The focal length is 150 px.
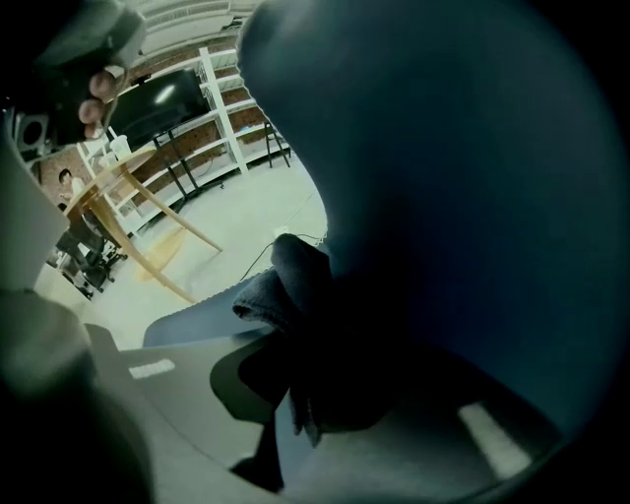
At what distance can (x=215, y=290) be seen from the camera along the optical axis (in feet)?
2.33

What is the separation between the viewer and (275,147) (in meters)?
2.28

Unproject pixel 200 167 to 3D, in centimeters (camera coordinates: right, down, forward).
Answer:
(-193.2, -135.9, 199.8)

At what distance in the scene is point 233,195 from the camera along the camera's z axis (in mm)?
1524

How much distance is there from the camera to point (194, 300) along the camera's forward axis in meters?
0.63

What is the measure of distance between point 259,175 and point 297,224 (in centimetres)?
137.3

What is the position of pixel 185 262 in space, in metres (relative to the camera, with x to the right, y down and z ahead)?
(-0.951, 0.112, 0.903)

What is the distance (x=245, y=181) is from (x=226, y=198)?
1.419ft

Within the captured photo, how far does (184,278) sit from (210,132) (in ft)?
8.21

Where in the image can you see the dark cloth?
[296, 286]

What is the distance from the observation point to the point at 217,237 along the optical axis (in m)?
1.03

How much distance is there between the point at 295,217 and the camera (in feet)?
3.37

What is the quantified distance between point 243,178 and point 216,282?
170.7 cm

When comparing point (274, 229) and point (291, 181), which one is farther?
point (291, 181)

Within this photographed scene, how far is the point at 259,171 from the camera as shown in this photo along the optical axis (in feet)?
6.47

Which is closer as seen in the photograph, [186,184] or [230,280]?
[230,280]

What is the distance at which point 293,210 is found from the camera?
1098mm

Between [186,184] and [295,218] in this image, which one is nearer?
[295,218]
